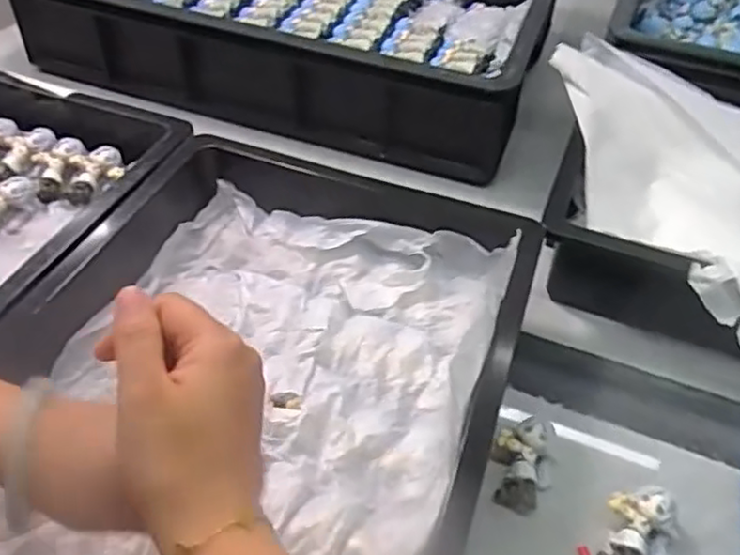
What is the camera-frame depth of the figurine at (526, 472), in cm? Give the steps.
Edge pixels: (532, 415), (520, 514)
True size across the view ≈ 6.8 cm
Apparent size = √((532 − 520)² + (514 − 415)²) = 100 px
Focal length ≈ 680 px
Distance = focal length × true size / apparent size = 680 × 6.8 / 100 = 46.2 cm
